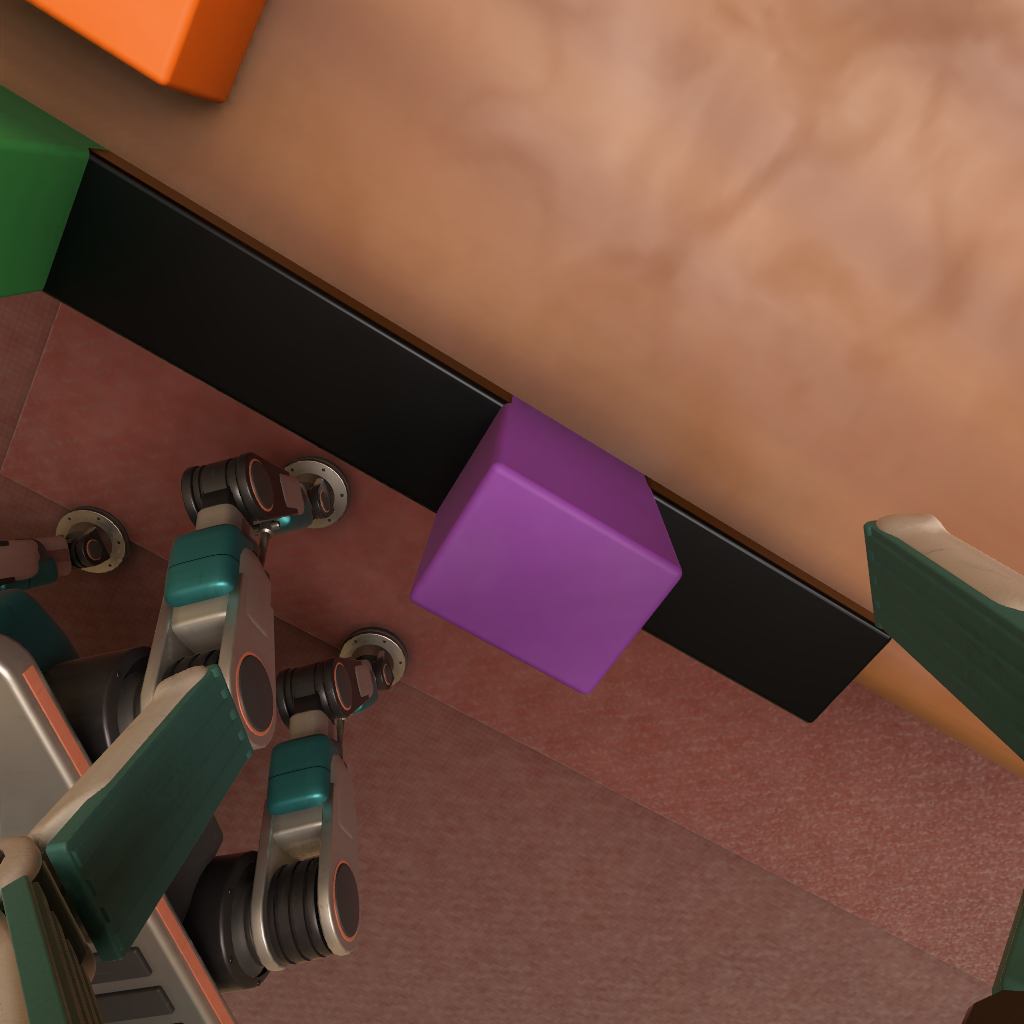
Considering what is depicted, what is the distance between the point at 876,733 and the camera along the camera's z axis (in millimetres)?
1113

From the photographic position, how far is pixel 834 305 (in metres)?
0.208

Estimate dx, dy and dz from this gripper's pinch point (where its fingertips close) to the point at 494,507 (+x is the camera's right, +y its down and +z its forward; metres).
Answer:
(-0.010, -0.030, -0.006)

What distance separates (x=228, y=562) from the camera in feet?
2.022

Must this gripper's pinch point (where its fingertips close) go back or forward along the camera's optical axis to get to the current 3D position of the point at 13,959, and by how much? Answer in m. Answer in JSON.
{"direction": "back", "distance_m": 0.074}

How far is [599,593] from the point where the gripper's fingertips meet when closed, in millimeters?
17

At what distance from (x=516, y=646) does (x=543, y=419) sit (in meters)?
0.070

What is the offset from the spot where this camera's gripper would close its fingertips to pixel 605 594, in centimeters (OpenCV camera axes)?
(1.5, -1.1, 0.1)

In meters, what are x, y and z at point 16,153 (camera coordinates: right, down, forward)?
(-0.107, -0.077, 0.163)

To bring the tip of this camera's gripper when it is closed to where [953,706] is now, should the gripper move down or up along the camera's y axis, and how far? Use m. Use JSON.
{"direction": "down", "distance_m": 0.037}

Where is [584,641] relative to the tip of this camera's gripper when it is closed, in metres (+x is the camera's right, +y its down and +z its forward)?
(0.010, 0.001, 0.005)

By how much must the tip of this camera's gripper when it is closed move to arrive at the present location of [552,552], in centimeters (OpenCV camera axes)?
(0.3, -2.0, -0.3)

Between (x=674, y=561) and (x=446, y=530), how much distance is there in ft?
0.171

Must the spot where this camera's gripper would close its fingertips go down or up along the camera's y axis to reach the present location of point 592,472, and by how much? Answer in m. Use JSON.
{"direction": "up", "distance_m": 0.039}

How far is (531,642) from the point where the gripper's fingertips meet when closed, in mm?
6

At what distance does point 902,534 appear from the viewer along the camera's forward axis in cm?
14.7

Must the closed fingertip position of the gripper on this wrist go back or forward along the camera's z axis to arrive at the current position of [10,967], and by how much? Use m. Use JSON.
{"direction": "back", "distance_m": 0.075}

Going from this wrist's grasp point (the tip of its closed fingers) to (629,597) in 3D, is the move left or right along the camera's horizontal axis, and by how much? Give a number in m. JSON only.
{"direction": "right", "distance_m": 0.020}

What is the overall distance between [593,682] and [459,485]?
0.202 ft

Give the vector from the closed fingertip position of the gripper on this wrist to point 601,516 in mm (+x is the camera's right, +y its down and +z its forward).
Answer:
(14, -28, -1)
